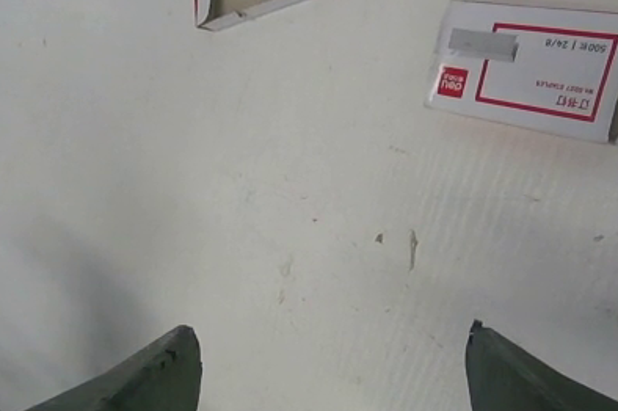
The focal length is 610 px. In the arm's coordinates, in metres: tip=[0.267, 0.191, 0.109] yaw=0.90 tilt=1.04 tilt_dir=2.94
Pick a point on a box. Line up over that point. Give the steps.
Box: pixel (530, 66)
Spot straight below the gripper: (491, 314)
Error right in the picture ≈ 0.019 m
Error up in the picture ≈ 0.084 m
Picture right, in the arm's axes = (cos(yaw), sin(yaw)) = (cos(0.90), sin(0.90)) = (0.622, 0.783)
Picture up, in the arm's axes = (-sin(yaw), cos(yaw)) = (-0.783, 0.622)
Move = error right × picture right + error up × picture up = 0.019 × (0.622, 0.783) + 0.084 × (-0.783, 0.622) = (-0.054, 0.067) m
Goal = tip + move = (0.267, 0.191) + (-0.054, 0.067) = (0.213, 0.258) m
Length of the move = √((-0.054)² + 0.067²) = 0.086 m
Lined up before moving (within 0.02 m)? 0.086 ≥ 0.02, so no
